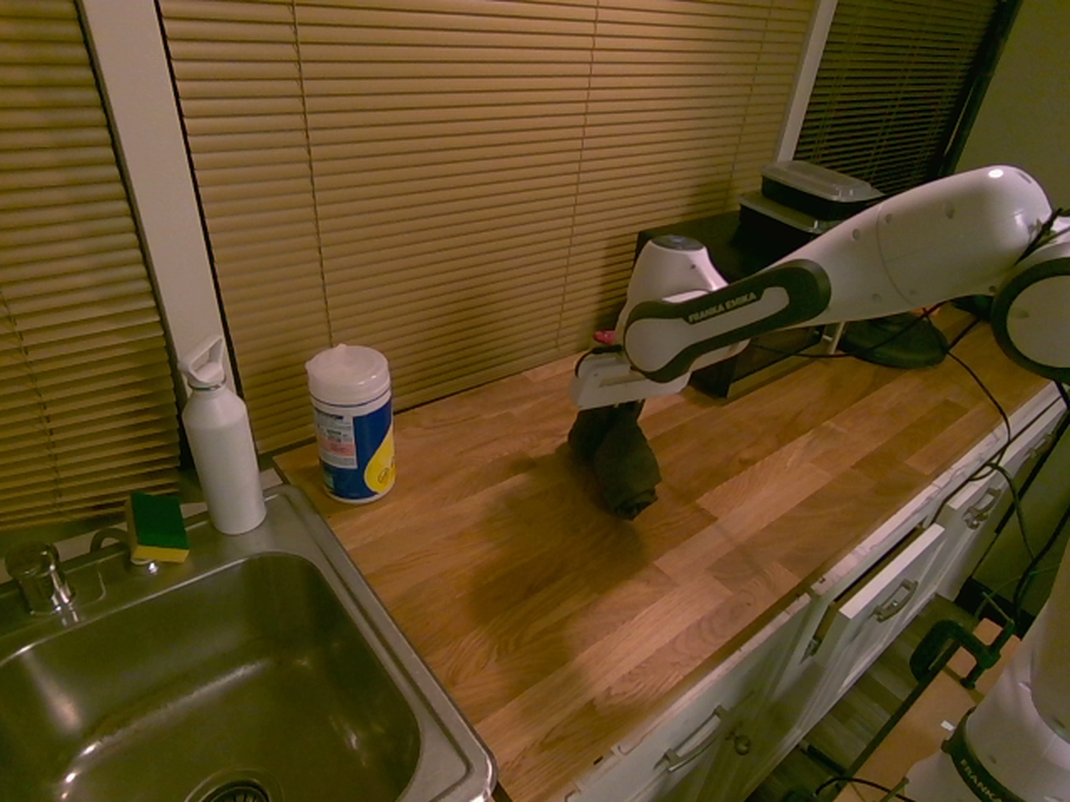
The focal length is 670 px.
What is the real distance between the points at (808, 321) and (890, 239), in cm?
10.2
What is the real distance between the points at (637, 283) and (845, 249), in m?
0.282
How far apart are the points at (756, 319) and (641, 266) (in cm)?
21.5
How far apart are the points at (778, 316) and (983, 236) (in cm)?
17.8
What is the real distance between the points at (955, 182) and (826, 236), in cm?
11.2
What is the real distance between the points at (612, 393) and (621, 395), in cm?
1.7
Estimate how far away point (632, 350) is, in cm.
78.0
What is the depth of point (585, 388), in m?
0.919
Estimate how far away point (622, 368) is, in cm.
92.7
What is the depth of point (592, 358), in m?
0.909
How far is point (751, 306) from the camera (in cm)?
67.5
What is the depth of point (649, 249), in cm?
84.0
